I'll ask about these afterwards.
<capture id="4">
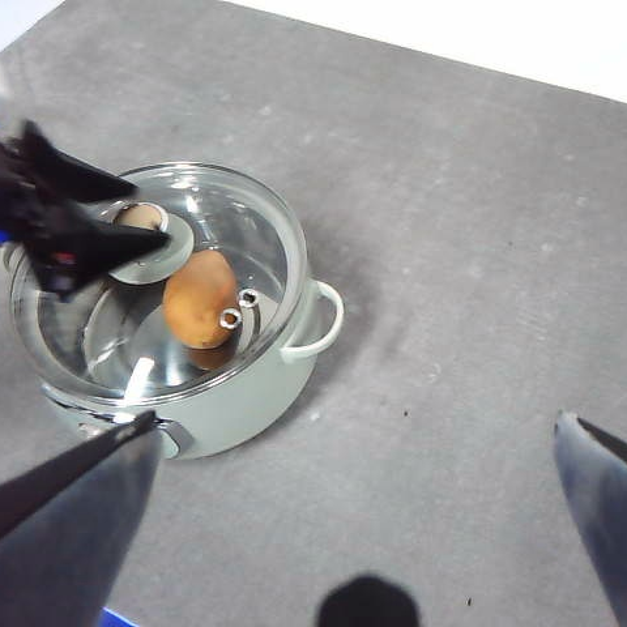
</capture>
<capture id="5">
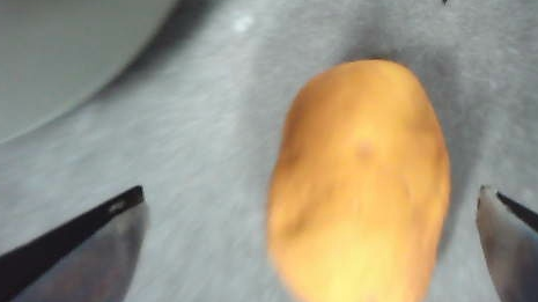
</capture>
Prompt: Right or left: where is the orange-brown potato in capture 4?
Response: left

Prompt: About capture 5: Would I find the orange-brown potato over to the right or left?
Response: right

